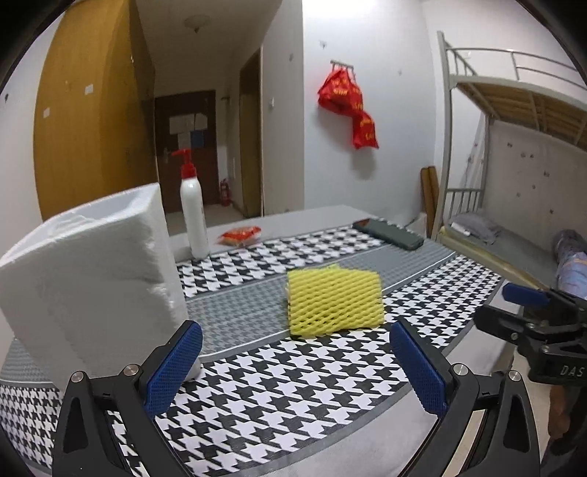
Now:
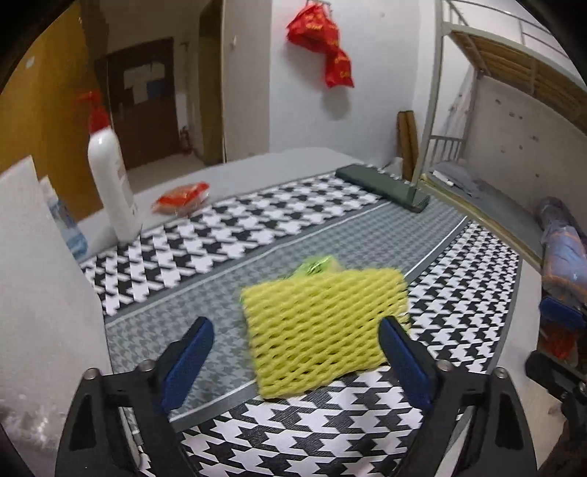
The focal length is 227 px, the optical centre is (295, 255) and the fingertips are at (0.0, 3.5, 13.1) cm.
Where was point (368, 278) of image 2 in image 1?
[355, 273]
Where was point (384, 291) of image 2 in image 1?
[364, 282]
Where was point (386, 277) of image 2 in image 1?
[367, 274]
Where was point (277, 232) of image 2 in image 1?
[307, 260]
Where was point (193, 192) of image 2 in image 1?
[250, 231]
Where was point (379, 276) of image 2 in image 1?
[362, 273]
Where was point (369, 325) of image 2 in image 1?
[354, 299]
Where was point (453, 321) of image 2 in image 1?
[423, 312]
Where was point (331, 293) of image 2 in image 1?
[333, 278]
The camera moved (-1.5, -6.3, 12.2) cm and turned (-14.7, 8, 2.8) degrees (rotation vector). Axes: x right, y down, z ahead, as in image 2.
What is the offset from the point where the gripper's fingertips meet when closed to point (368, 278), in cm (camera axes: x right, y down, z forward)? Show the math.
Match in image 1: (355, 273)
Lens distortion: small
Corrected for the turn = (355, 273) rotated by (14.7, -8, -2.8) degrees = (322, 212)
Parallax in y = 212 - 278 = -66 px
Pixels from centre = 212 - 255 = -43 px
Depth = (focal length * move down - pixels from centre * move ahead) / parallax = (227 * (-6.3) - (-43) * 12.2) / (-66) = (-1430.1 - (-524.6)) / (-66) = -905.5 / (-66) = 13.7 cm
Right of the camera: about 4.6 cm
Down from the camera: about 1.4 cm
Offset = (right, down, depth) - fingertips = (4.6, 1.4, 13.7) - (0.0, 3.5, 13.1) = (4.6, -2.1, 0.6) cm
Would closing now pinch that exact spot? no
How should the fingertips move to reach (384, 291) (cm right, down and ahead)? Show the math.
Match in image 1: (364, 282)
Lens distortion: small
Corrected for the turn = (364, 282) rotated by (14.7, -8, -2.8) degrees = (330, 221)
Parallax in y = 221 - 291 = -70 px
Pixels from centre = 221 - 255 = -34 px
Depth = (focal length * move down - pixels from centre * move ahead) / parallax = (227 * (-6.3) - (-34) * 12.2) / (-70) = (-1430.1 - (-414.8)) / (-70) = -1015.3 / (-70) = 14.5 cm
Right of the camera: about 6.2 cm
Down from the camera: about 2.5 cm
Offset = (right, down, depth) - fingertips = (6.2, 2.5, 14.5) - (0.0, 3.5, 13.1) = (6.2, -1.0, 1.4) cm
Would closing now pinch that exact spot? no
